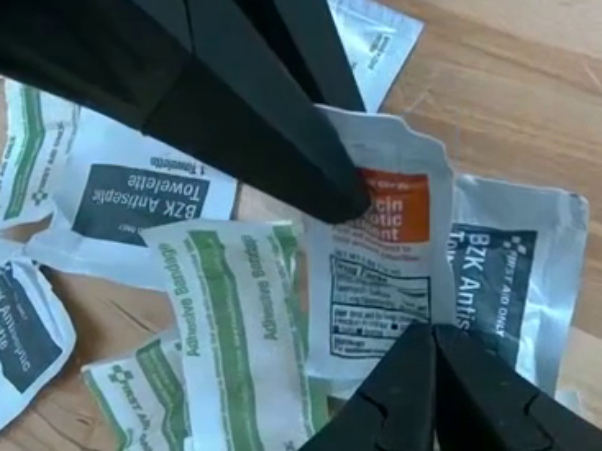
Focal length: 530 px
### For this image, determine the depth of point (348,369). Answer in centimeters. A rough figure will do. Format: JSON
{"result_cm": 11}

### For this image, determine the depth of point (597,105). Answer in centimeters. A rough figure will do. Format: JSON
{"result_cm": 10}

### For this image, determine the depth of point (565,355). Answer in centimeters. A rough figure will do. Format: JSON
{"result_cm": 9}

### For this image, determine the depth of point (161,415). Answer in centimeters. A rough figure will do. Format: JSON
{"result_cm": 13}

